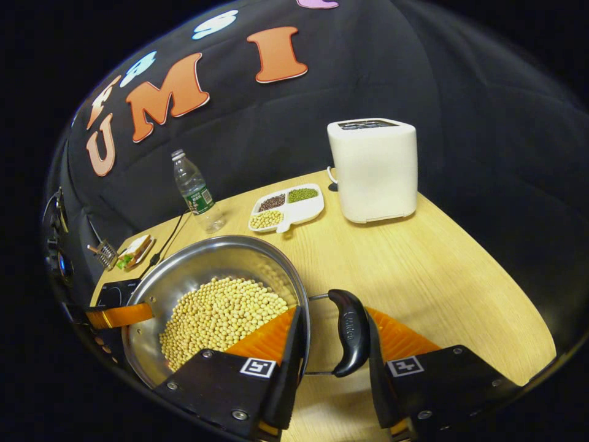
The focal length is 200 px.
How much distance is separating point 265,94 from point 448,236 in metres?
0.644

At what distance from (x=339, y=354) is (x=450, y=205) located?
2.625ft

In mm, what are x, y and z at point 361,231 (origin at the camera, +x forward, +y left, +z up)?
(289, -102, -18)

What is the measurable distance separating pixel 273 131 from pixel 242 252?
0.495m

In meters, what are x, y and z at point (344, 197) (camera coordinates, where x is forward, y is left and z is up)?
(0.279, -0.072, 0.040)

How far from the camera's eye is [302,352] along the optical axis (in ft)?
0.316

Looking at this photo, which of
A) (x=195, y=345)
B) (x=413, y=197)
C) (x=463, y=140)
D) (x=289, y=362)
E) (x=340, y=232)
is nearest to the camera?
(x=289, y=362)

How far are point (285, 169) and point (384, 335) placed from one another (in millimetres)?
627

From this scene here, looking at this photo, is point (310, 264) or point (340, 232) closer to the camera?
point (310, 264)

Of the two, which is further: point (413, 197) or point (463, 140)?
point (463, 140)

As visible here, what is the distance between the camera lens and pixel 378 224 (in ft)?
0.952

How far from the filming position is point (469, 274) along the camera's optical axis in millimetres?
153

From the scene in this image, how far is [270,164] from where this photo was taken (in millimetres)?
633

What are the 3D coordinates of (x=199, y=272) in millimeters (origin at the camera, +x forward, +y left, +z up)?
(260, 145, -84)

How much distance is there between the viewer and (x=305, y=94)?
1.645 ft

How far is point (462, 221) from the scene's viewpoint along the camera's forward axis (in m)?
0.567

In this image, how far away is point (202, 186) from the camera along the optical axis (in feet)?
1.332

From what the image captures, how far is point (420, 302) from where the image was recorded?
15.7cm

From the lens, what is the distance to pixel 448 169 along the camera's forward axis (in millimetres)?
571

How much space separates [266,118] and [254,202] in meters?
0.311

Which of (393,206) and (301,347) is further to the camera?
(393,206)

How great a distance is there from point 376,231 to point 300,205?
0.165m

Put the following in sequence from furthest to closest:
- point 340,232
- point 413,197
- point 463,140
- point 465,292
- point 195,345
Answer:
point 463,140
point 340,232
point 413,197
point 195,345
point 465,292
